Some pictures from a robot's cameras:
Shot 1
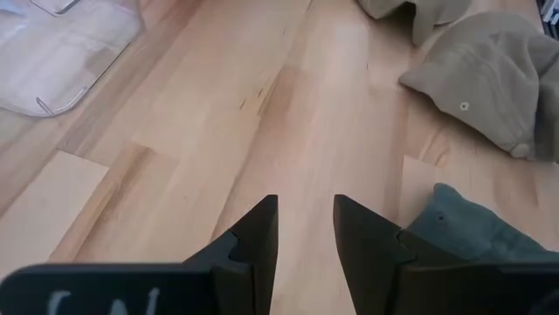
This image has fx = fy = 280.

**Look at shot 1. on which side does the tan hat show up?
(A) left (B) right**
B

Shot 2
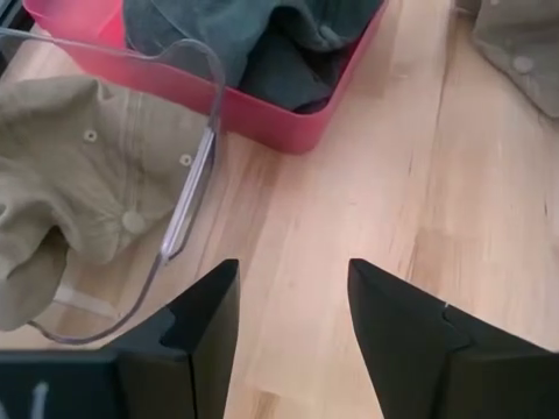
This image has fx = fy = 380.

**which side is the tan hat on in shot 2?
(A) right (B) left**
B

